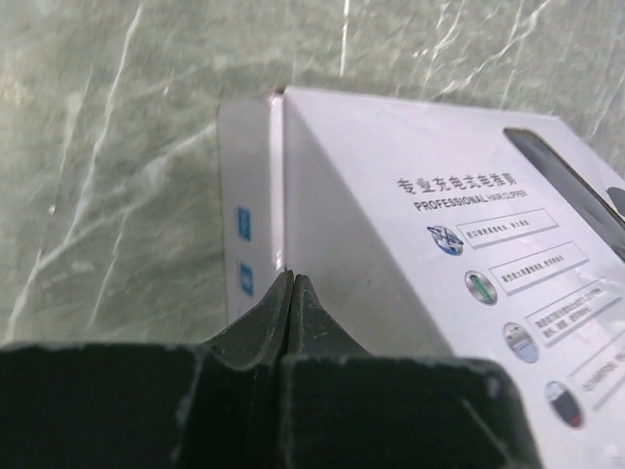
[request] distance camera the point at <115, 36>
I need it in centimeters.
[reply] 16.8 cm
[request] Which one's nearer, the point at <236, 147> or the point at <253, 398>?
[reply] the point at <253, 398>
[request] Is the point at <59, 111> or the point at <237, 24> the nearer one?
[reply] the point at <59, 111>
